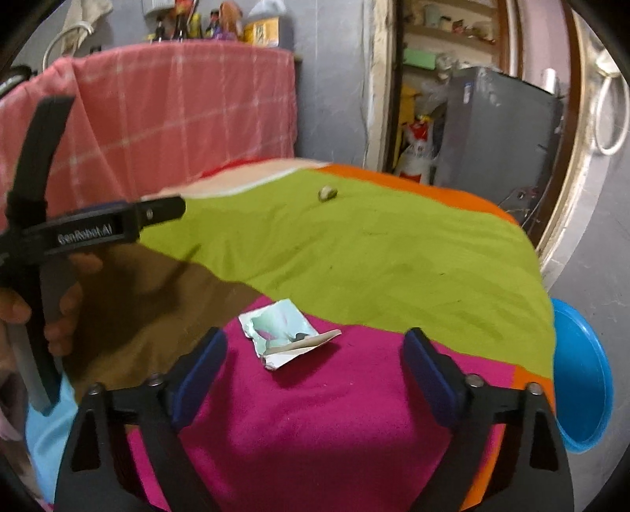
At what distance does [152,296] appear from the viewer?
5.98 inches

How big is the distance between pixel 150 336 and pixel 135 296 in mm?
45

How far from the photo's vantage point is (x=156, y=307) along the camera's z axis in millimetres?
145

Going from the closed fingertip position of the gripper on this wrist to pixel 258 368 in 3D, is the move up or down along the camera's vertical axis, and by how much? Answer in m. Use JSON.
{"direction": "down", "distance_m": 0.020}

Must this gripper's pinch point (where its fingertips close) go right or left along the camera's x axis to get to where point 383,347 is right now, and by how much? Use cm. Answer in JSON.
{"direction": "right", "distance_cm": 3.7}

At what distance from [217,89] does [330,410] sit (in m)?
0.475

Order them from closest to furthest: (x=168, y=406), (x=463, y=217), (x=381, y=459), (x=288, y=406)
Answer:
(x=168, y=406) → (x=381, y=459) → (x=288, y=406) → (x=463, y=217)

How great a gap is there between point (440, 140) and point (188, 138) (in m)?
1.507

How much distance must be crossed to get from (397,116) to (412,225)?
4.432 ft

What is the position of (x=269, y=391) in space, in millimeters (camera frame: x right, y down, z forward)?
(-22, 65, 109)

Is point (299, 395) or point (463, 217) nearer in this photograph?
point (299, 395)

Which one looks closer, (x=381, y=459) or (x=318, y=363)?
(x=381, y=459)

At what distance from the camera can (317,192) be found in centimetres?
28.5

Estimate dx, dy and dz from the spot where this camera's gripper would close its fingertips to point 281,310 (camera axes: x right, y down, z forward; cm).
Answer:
(-2.0, -0.8, 1.5)

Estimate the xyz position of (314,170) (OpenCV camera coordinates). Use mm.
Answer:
(2, -129, 324)

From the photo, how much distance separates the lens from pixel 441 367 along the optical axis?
0.242 ft

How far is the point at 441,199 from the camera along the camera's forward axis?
0.899ft

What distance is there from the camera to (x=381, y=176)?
12.64 inches

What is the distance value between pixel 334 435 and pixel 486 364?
0.292 ft

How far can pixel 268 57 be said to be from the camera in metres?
0.401

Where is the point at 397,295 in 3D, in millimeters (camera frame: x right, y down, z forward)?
(56, 22, 154)

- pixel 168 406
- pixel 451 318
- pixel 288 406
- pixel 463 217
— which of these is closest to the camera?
pixel 168 406

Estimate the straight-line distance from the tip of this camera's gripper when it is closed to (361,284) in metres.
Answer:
0.054

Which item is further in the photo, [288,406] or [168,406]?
[288,406]

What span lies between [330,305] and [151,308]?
12.7 centimetres

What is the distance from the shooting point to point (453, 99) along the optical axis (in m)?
0.903

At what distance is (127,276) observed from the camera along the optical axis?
164mm
